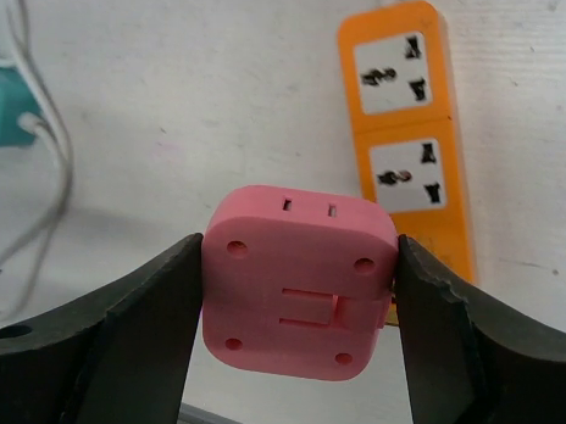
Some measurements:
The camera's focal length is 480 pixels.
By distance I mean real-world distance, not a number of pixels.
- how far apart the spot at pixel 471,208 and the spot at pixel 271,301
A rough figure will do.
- 0.15 m
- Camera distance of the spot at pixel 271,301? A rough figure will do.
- 0.14 m
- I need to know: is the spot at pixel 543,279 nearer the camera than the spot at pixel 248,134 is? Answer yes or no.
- yes
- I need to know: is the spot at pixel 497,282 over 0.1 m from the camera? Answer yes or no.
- yes
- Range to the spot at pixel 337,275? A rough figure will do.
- 0.14 m
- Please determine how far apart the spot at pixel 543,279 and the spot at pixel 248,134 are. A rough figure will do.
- 0.19 m
